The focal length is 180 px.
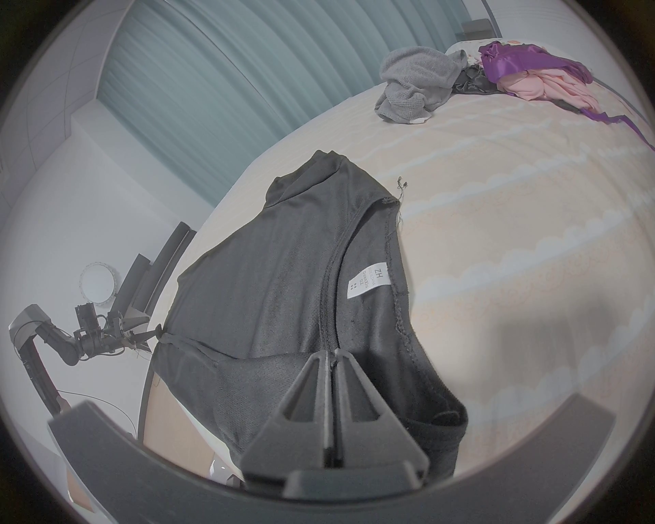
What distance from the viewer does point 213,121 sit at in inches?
50.64

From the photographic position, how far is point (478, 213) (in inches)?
4.30

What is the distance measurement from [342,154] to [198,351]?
394mm

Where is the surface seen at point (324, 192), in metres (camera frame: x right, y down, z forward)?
(-0.004, -0.097, 0.235)

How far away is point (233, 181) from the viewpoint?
193.9 centimetres

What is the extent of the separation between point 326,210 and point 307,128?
0.822 m

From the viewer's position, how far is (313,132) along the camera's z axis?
601 millimetres

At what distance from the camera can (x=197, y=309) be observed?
27.5 cm

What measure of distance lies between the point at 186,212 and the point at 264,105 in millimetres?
1712

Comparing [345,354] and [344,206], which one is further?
[344,206]

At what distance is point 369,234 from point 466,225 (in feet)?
0.258

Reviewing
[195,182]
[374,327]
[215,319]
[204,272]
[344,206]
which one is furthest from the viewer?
[195,182]

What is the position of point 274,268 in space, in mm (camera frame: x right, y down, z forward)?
(-63, 7, 206)

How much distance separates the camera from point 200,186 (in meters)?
2.043

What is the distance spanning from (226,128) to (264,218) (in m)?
1.864

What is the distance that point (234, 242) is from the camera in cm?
34.1

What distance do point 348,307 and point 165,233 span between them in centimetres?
267.1

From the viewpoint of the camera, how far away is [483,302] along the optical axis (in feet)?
0.271

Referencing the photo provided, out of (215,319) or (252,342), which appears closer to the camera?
(252,342)

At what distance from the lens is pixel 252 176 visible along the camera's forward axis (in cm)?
73.0

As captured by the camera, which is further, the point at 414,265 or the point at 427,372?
the point at 414,265

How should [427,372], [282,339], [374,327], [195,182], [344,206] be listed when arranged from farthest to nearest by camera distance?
[195,182], [344,206], [282,339], [374,327], [427,372]

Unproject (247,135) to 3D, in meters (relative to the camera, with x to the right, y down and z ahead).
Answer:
(-0.772, -1.239, 1.405)
